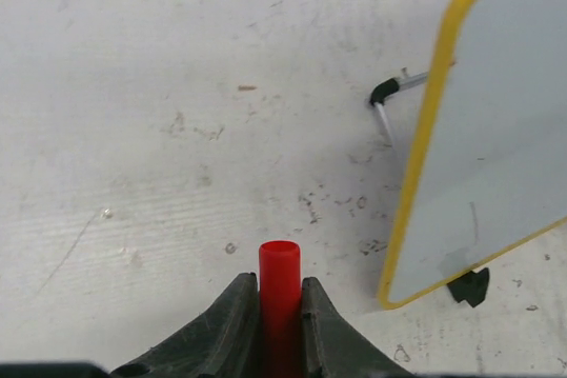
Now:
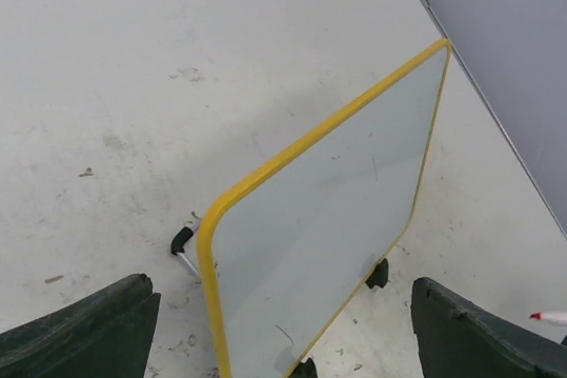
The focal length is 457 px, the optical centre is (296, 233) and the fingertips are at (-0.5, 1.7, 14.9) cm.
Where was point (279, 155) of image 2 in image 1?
out of view
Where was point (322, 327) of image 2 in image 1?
[509, 244]
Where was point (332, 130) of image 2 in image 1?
out of view
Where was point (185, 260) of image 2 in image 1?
[382, 116]
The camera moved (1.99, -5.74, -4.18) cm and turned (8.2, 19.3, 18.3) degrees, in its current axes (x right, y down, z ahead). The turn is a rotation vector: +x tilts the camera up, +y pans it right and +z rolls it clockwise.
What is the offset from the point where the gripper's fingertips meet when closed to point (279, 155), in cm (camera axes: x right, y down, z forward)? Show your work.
Match in image 1: out of view, so can't triangulate
Depth ~ 23.2 cm
Right of the camera = (x - centre x) * depth / focal length = (279 - 296) * 23.2 / 457 = -0.9 cm
Down from the camera = (y - centre y) * depth / focal length = (155 - 233) * 23.2 / 457 = -4.0 cm
From the fingertips = (right, down, depth) - fingertips = (-0.9, -4.0, 23.2) - (-0.5, 1.7, 14.9) = (-0.4, -5.7, 8.3) cm
If I closed now, would that point be between the fingertips? no
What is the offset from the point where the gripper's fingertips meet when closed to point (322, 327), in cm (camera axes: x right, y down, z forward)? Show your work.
Match in image 1: (509, 244)
Lens distortion: small
Without the rotation = (509, 244) rotated by (-8.2, -19.3, -18.3) degrees = (348, 267)
Shift in y = 267 - 327 = -60 px
Pixels from centre = 267 - 233 = 34 px
Depth = (focal length * move down - pixels from centre * move ahead) / shift = (457 * (-5.74) - 34 * (-4.18)) / (-60) = (-2623.18 - (-142.12)) / (-60) = -2481.06 / (-60) = 41.4 cm
Right of the camera = (x - centre x) * depth / focal length = (322 - 296) * 41.4 / 457 = 2.4 cm
Down from the camera = (y - centre y) * depth / focal length = (327 - 233) * 41.4 / 457 = 8.5 cm
From the fingertips = (right, down, depth) - fingertips = (2.4, 8.5, 41.4) - (-0.5, 1.7, 14.9) = (2.9, 6.8, 26.5) cm
If I closed now, would that point be between the fingertips? no
